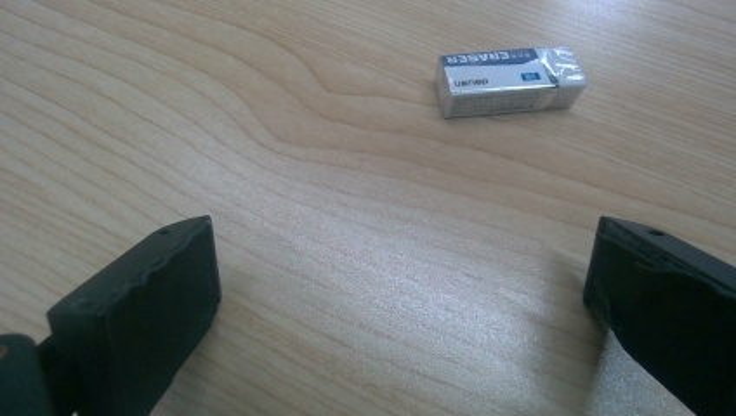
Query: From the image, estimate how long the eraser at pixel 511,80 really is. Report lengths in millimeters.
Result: 45 mm or so.
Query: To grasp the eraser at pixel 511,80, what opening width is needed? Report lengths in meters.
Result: It's about 0.020 m across.
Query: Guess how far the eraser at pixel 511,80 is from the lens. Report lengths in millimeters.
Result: Roughly 114 mm from the viewpoint.
